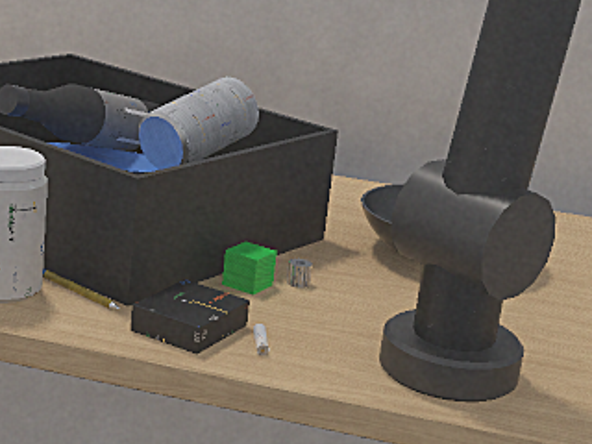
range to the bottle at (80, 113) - 1.30m
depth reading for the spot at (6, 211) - 1.07m
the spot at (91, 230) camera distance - 1.14m
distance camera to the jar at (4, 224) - 1.08m
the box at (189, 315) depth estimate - 1.07m
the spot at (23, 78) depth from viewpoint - 1.48m
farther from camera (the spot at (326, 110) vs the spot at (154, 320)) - the spot at (326, 110)
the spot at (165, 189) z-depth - 1.13m
